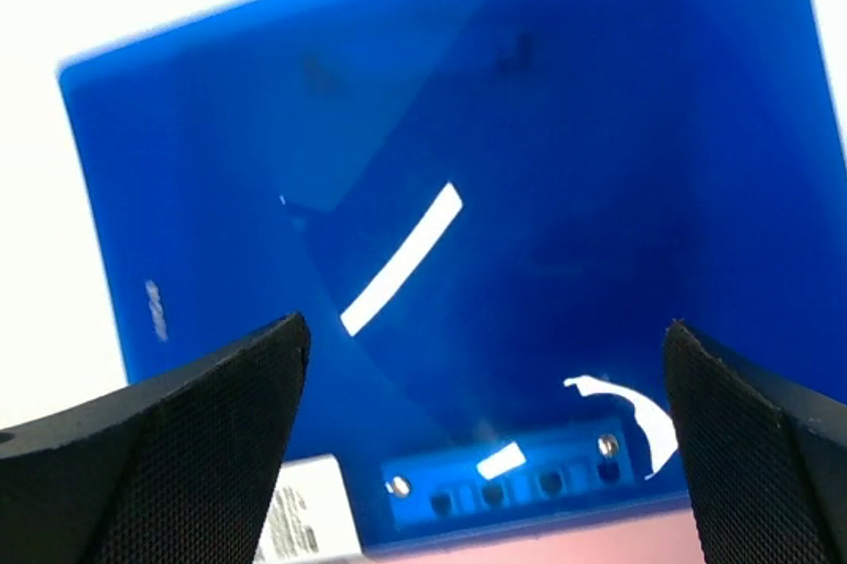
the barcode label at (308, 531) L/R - Left.
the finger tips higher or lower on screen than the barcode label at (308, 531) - Higher.
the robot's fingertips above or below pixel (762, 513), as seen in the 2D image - Above.
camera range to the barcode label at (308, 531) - 26 cm.
